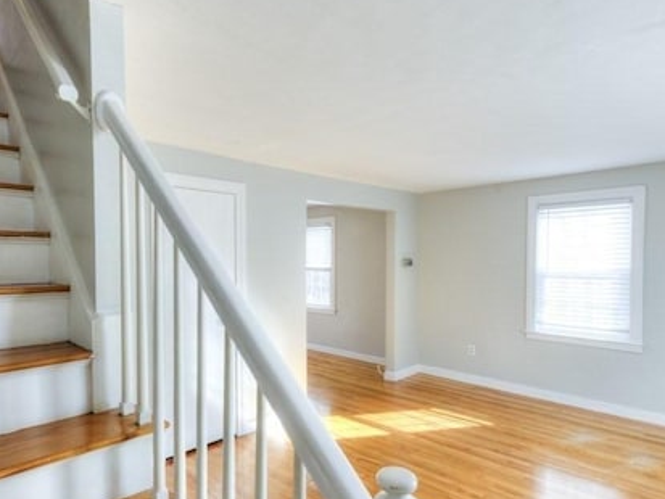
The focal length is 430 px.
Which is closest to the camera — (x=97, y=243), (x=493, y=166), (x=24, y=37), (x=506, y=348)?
(x=97, y=243)

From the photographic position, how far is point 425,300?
549 centimetres

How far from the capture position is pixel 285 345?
390 cm

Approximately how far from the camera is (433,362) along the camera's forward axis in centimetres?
539

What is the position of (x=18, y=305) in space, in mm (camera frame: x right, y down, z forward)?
(-1002, 178, 1313)

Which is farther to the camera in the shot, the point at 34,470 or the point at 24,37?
the point at 24,37

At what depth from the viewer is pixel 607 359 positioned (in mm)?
4154

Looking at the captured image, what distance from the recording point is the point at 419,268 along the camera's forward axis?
18.2 feet

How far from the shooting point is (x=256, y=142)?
10.2 ft

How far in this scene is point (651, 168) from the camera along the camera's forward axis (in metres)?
3.98

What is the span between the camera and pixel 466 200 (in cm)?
516

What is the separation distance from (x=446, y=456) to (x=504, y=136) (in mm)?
2307

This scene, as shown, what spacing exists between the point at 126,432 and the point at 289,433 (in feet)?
2.22

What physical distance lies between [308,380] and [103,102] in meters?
4.34

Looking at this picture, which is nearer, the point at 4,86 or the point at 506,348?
the point at 4,86

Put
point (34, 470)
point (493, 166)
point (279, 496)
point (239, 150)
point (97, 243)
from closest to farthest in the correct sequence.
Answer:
point (34, 470) < point (97, 243) < point (279, 496) < point (239, 150) < point (493, 166)

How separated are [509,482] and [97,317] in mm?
2752

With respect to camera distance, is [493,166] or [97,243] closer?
[97,243]

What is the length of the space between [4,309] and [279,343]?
2.71 meters

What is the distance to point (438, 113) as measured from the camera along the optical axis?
2.55 metres

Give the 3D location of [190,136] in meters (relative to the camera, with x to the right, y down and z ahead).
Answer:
(-0.98, -0.77, 2.95)

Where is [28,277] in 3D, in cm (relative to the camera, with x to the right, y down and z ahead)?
(-111, 10, 150)

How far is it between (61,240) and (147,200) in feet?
1.57
